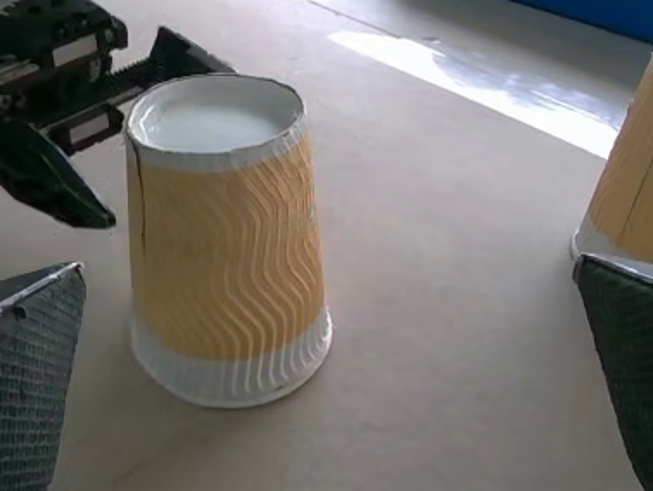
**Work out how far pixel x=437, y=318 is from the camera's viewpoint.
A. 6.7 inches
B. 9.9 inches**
B. 9.9 inches

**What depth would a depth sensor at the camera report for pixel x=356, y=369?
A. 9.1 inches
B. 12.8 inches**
A. 9.1 inches

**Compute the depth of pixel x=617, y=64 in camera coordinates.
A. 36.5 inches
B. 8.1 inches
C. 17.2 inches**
C. 17.2 inches

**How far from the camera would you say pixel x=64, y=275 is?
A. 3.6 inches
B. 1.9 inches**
A. 3.6 inches

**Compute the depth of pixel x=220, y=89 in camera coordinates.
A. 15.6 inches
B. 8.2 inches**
B. 8.2 inches

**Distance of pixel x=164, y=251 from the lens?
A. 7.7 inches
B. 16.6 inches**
A. 7.7 inches

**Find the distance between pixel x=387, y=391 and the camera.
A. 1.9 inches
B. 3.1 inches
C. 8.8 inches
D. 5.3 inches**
C. 8.8 inches

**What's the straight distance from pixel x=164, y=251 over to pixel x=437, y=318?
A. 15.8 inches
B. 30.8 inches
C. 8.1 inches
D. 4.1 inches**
D. 4.1 inches

